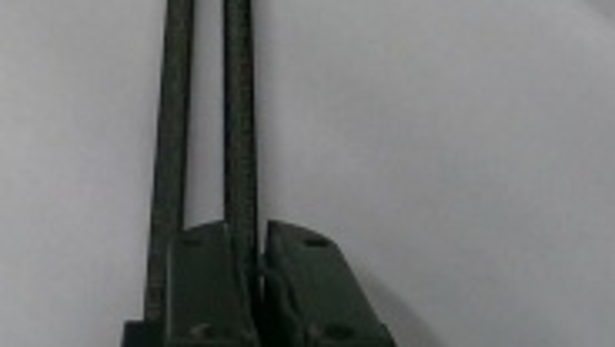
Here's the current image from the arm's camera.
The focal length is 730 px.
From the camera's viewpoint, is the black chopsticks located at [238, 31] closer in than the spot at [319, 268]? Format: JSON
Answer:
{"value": false}
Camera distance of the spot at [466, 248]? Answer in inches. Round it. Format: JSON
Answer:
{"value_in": 5}
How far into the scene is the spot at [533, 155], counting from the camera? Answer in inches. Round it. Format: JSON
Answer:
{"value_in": 5}
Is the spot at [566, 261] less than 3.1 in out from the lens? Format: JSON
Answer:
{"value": false}
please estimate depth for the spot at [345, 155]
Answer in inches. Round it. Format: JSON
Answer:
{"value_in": 5}
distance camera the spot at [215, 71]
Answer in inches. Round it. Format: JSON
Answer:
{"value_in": 5}
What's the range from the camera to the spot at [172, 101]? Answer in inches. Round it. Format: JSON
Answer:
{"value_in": 5}
